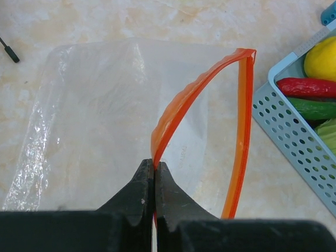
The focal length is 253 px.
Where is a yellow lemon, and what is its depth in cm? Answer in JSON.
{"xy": [330, 57], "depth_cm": 37.5}
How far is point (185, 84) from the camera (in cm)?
38.9
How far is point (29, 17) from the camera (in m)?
0.369
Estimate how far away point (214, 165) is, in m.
0.364
